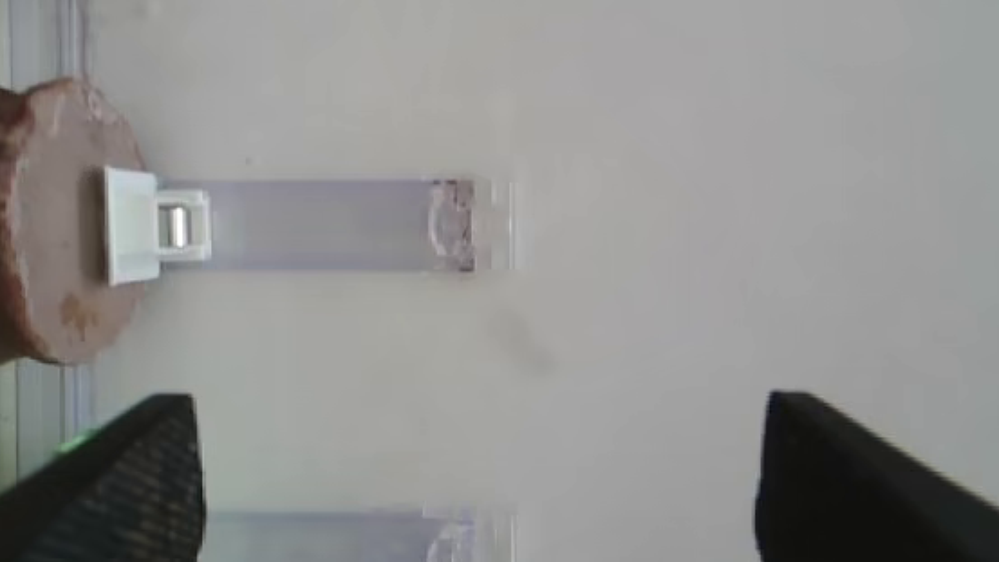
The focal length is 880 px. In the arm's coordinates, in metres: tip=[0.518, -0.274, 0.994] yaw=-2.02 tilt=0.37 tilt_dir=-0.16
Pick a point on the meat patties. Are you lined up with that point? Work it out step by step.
Meat patties: pixel (26, 226)
Going straight down, the gripper lands at: (536, 320)
Error right in the picture ≈ -0.143 m
Error up in the picture ≈ 0.031 m
Picture right, in the arm's axes = (cos(yaw), sin(yaw)) = (cos(-2.02), sin(-2.02)) = (-0.434, -0.901)
Picture up, in the arm's axes = (-sin(yaw), cos(yaw)) = (0.901, -0.434)
Move = error right × picture right + error up × picture up = -0.143 × (-0.434, -0.901) + 0.031 × (0.901, -0.434) = (0.090, 0.115) m
Target = tip + move = (0.518, -0.274) + (0.090, 0.115) = (0.608, -0.159) m
Length of the move = √(0.090² + 0.115²) = 0.146 m
Lined up (within 0.02 m)? 0.146 ≥ 0.02, so no
